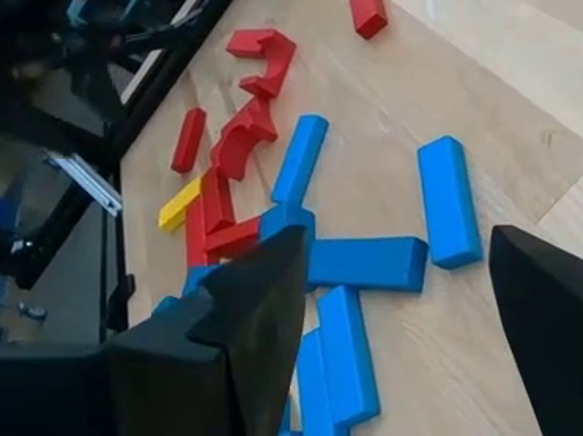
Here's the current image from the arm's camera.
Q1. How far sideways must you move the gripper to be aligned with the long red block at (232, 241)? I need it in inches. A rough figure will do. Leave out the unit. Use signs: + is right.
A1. -4

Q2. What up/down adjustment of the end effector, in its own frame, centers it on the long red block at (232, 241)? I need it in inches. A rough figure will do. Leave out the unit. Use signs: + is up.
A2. -6

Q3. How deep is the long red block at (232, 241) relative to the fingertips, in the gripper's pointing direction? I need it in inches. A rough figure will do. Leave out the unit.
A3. 10

